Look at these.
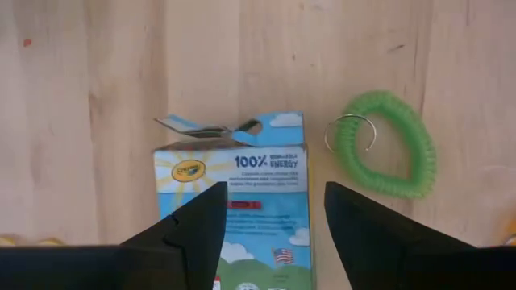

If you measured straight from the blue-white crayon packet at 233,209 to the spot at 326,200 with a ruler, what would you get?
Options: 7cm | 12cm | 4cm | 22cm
4cm
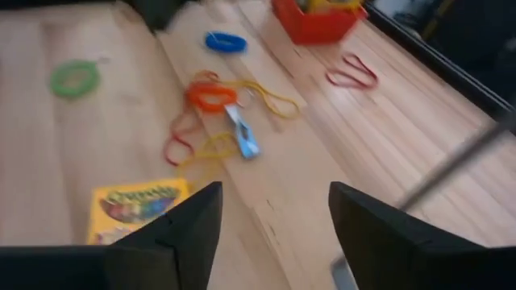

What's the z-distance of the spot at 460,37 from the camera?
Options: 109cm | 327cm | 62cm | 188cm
188cm
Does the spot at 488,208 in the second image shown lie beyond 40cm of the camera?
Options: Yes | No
No
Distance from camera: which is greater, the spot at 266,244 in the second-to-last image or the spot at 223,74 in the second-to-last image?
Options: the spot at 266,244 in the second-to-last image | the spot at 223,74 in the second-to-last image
the spot at 223,74 in the second-to-last image
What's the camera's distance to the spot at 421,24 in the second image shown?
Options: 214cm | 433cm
214cm
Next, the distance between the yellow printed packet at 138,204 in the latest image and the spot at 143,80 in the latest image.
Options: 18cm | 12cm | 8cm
18cm
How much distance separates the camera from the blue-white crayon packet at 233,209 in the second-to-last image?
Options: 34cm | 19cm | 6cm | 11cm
11cm
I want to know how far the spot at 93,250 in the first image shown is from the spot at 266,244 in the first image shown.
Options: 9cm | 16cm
9cm
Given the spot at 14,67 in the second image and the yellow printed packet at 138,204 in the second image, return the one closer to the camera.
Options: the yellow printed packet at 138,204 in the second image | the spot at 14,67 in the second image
the yellow printed packet at 138,204 in the second image
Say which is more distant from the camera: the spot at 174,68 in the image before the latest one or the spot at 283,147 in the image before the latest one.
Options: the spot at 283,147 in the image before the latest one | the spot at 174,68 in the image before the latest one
the spot at 174,68 in the image before the latest one
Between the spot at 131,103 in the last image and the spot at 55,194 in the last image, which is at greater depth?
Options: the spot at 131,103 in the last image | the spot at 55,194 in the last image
the spot at 131,103 in the last image
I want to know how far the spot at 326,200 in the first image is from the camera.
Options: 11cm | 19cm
11cm
